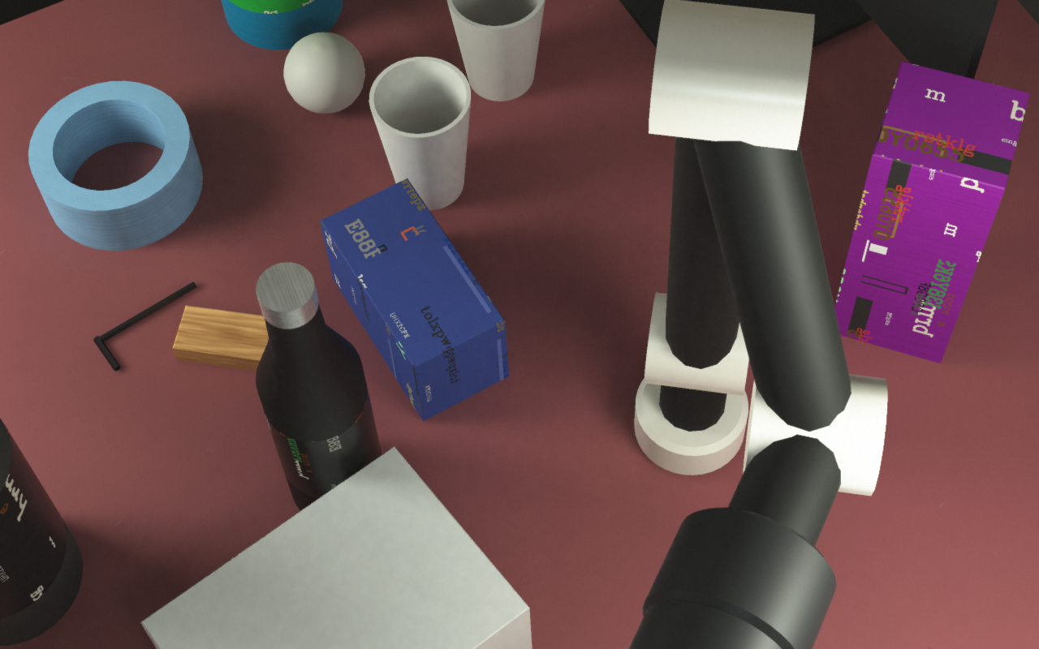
### Depth estimate for the spot at pixel x=273, y=590, please. In cm, please. Digits only.
97

### Is the spot at pixel x=536, y=354 more remote from the camera than the spot at pixel x=485, y=588? Answer yes or no.
yes

### How far does the box at pixel x=416, y=298 lie from the point of view of this shot? In cm, please. Digits only.
107

### What's the depth to the cup at pixel x=423, y=109? In cm, please. Digits only.
117

### Let me know the depth of the hex key at pixel x=134, y=320. In cm, please. Digits only.
114

### Which is closest to the camera between the spot at pixel x=131, y=106 and the spot at pixel x=758, y=569?
spot at pixel x=758, y=569

